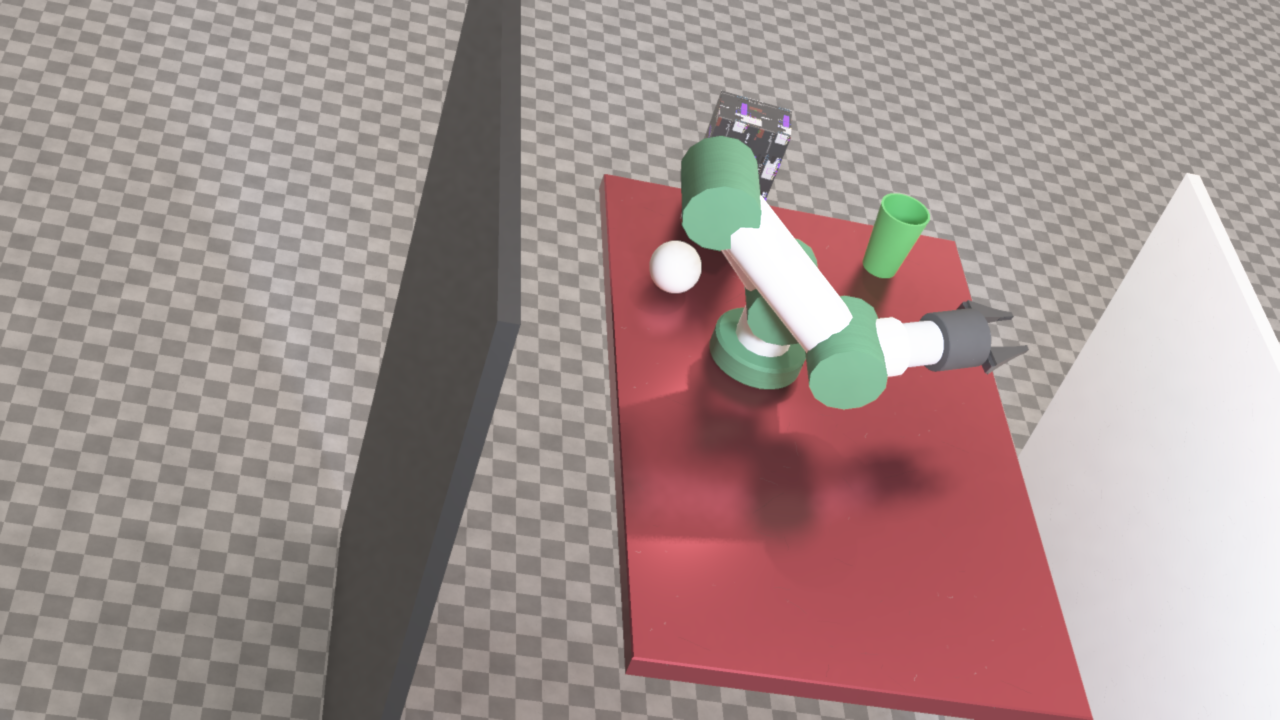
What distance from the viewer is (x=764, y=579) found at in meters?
1.936

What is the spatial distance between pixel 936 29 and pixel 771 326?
2.864m

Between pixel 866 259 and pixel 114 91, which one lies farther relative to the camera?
pixel 114 91

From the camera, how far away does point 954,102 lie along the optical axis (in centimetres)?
450.3

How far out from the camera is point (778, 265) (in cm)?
202.0

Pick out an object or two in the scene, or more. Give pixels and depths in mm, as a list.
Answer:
- ball (675, 267): 2216 mm

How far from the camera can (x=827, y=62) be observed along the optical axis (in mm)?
4476

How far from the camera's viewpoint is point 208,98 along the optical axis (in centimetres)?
366.6

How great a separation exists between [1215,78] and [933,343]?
129.17 inches

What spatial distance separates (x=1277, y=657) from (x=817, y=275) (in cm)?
71.4

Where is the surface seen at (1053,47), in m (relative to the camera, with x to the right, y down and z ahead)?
(1.150, -0.869, 4.877)

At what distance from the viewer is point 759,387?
2165 mm

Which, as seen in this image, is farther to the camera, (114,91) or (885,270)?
(114,91)

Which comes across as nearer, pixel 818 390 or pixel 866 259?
pixel 818 390

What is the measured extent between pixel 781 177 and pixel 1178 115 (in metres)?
1.390

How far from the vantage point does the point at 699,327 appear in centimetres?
222.7

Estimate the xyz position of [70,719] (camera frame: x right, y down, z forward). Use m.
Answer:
(-0.817, 0.516, 2.516)

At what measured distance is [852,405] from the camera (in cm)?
206.2
